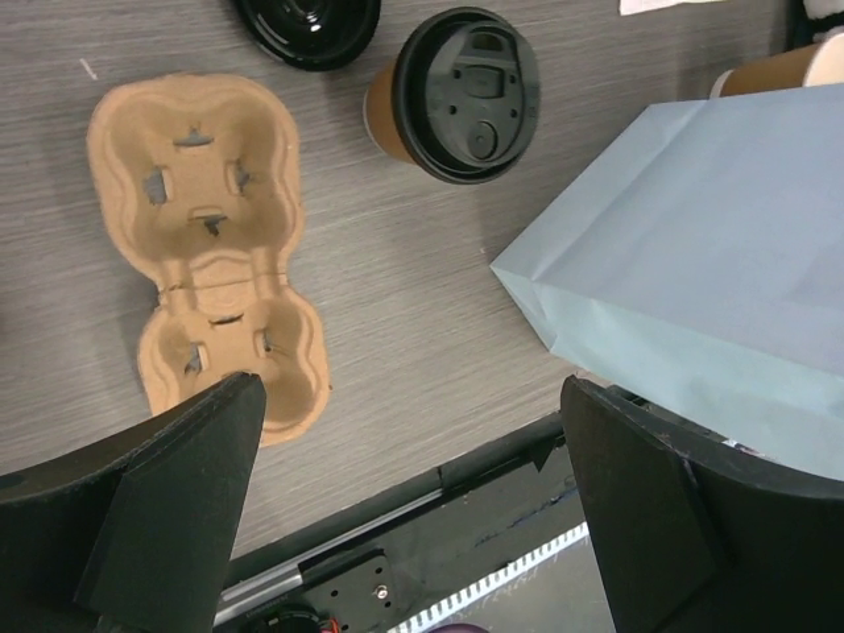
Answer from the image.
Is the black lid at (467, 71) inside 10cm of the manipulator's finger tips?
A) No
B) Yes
A
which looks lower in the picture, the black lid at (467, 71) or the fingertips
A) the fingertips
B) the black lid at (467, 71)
A
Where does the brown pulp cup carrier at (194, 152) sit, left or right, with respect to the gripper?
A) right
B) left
B
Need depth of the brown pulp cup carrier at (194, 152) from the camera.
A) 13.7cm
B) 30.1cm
B
